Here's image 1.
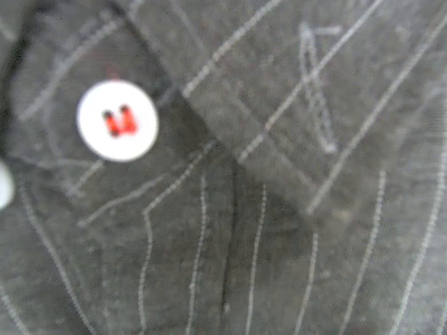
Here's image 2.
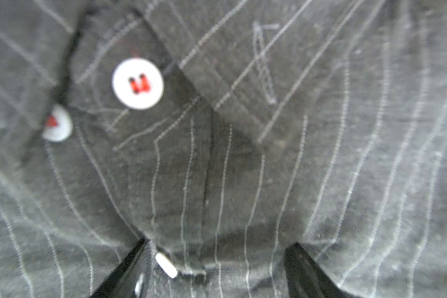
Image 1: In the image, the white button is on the left.
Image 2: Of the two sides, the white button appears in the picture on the left.
